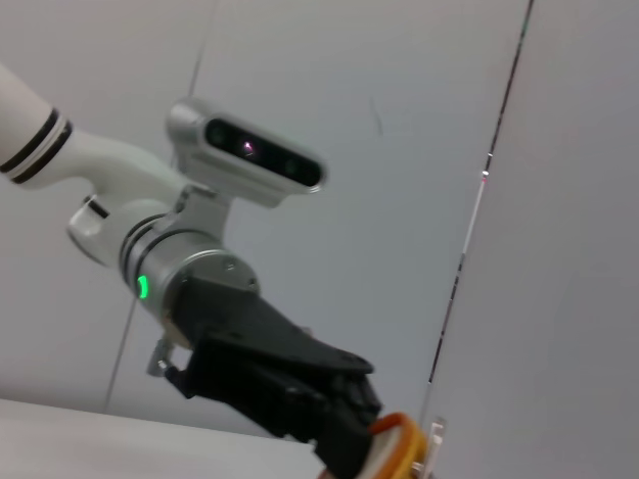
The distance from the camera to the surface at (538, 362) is 73 centimeters.
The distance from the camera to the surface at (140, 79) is 74 centimeters.
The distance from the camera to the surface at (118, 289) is 75 centimeters.
